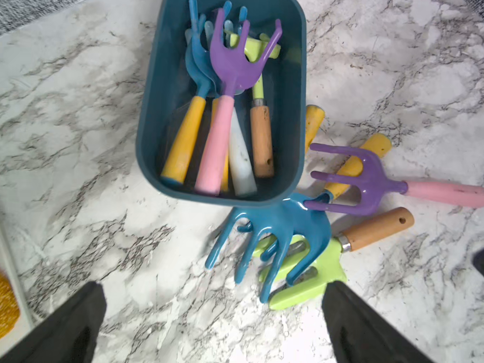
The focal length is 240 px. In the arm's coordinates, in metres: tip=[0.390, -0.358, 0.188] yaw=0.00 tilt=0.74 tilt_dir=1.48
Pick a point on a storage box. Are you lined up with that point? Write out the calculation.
Storage box: pixel (163, 68)
Where the gripper would land if lowered vertically: (196, 250)
Gap right in the picture ≈ -0.040 m
Gap up in the picture ≈ 0.179 m
Picture right, in the arm's axes = (cos(yaw), sin(yaw)) = (cos(0.00), sin(0.00)) = (1.000, 0.000)
Picture up, in the arm's axes = (-sin(yaw), cos(yaw)) = (0.000, 1.000)
Move = gap right × picture right + gap up × picture up = -0.040 × (1.000, 0.000) + 0.179 × (0.000, 1.000) = (-0.040, 0.179) m
New position = tip + move = (0.390, -0.358) + (-0.040, 0.179) = (0.350, -0.179) m
Length of the move = √((-0.040)² + 0.179²) = 0.183 m
Lined up (within 0.02 m)? 0.183 ≥ 0.02, so no
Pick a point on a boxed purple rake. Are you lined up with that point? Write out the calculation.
Boxed purple rake: pixel (232, 61)
Where the gripper would land if lowered vertically: (196, 250)
Gap right in the picture ≈ 0.035 m
Gap up in the picture ≈ 0.183 m
Picture right, in the arm's axes = (cos(yaw), sin(yaw)) = (cos(0.00), sin(0.00)) = (1.000, 0.000)
Picture up, in the arm's axes = (-sin(yaw), cos(yaw)) = (0.000, 1.000)
Move = gap right × picture right + gap up × picture up = 0.035 × (1.000, 0.000) + 0.183 × (0.000, 1.000) = (0.035, 0.183) m
New position = tip + move = (0.390, -0.358) + (0.035, 0.183) = (0.425, -0.175) m
Length of the move = √(0.035² + 0.183²) = 0.186 m
Lined up (within 0.02 m)? 0.186 ≥ 0.02, so no
